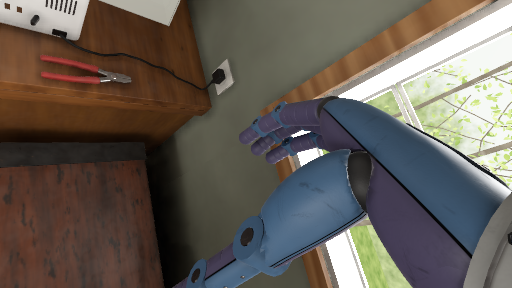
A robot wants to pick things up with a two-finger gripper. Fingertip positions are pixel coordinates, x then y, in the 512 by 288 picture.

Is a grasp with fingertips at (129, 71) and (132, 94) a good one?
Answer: No

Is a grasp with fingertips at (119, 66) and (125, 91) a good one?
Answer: No

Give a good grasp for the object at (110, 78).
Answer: [[89, 62], [91, 88]]

